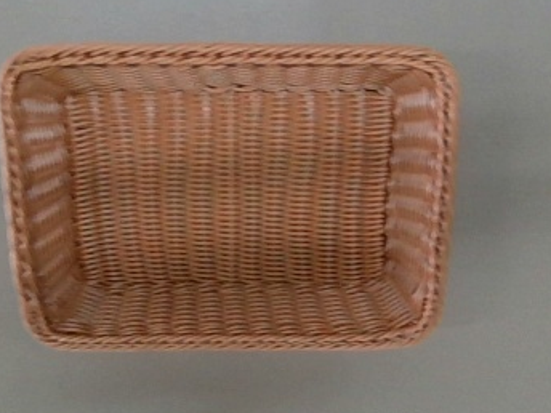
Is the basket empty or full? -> Empty
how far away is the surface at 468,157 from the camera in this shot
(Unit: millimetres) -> 538 mm
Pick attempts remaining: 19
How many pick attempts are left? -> There are 19 pick attempts left.
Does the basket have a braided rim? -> Yes, the basket has a braided rim.
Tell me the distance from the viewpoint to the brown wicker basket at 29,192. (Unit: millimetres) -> 466 mm
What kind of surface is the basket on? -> A plain grey surface
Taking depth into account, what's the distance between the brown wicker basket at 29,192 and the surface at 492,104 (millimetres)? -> 382 mm
